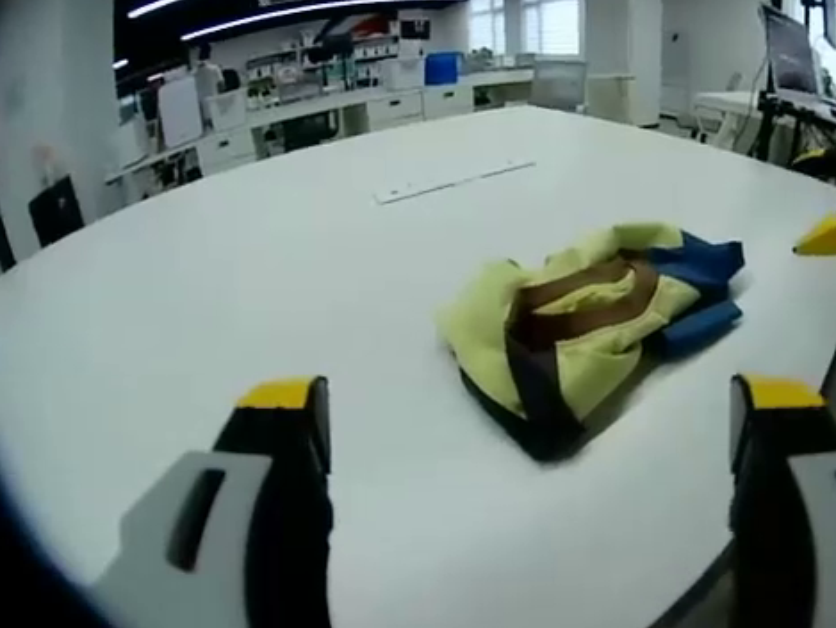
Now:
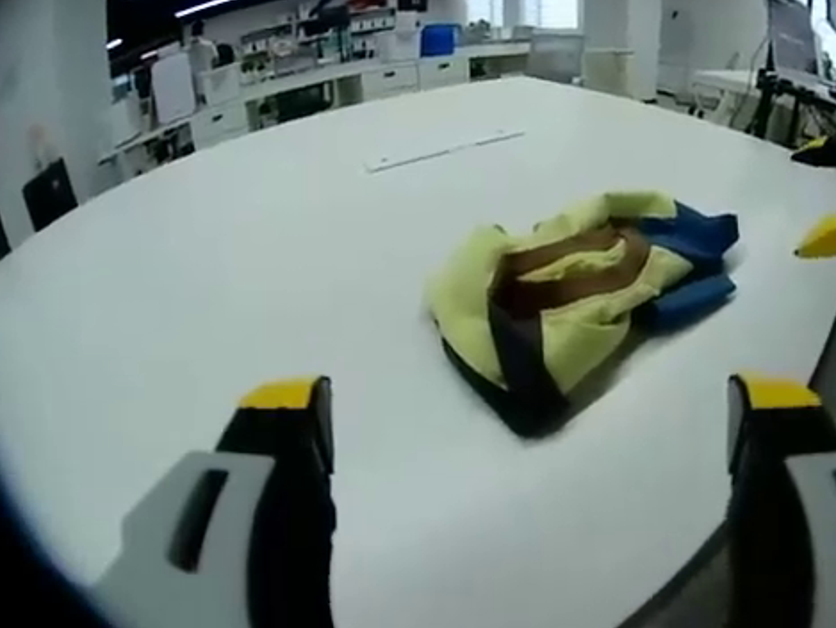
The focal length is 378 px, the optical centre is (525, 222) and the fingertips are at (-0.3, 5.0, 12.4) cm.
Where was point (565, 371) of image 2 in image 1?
[581, 400]
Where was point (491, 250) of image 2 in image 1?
[505, 284]
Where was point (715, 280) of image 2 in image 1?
[721, 307]
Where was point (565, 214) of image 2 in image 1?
[575, 248]
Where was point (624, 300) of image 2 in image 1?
[635, 330]
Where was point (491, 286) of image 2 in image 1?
[507, 320]
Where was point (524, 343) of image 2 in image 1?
[541, 374]
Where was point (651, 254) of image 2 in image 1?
[660, 284]
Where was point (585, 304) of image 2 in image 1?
[598, 335]
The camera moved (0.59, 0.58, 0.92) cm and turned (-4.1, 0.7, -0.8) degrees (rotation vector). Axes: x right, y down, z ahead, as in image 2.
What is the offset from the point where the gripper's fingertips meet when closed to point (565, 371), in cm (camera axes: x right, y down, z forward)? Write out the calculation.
Same point in image 1: (581, 400)
Lens distortion: too large to triangulate
Estimated depth ~ 20.6 cm
Right of the camera ~ 2.4 cm
Down from the camera ~ 8.7 cm
From the fingertips = (right, down, depth) - fingertips = (2.4, 8.7, 20.6) - (-0.3, 5.0, 12.4) = (2.7, 3.7, 8.2) cm
Is that point where the fingertips would close? no
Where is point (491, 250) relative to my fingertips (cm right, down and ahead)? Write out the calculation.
Same point in image 1: (505, 284)
Lens distortion: small
With the camera's turn undone = (505, 284) rotated by (4.1, -0.7, 0.8) degrees = (500, 256)
Parallax in x = 500 - 491 = 9 px, too small to triangulate
Estimated depth ~ 26.8 cm
Right of the camera = (x - centre x) * depth / focal length = (491 - 525) * 26.8 / 378 = -2.4 cm
Down from the camera = (y - centre y) * depth / focal length = (250 - 222) * 26.8 / 378 = 2.0 cm
From the fingertips = (right, down, depth) - fingertips = (-2.4, 2.0, 26.8) - (-0.3, 5.0, 12.4) = (-2.1, -3.0, 14.4) cm
Is that point where the fingertips would close? no
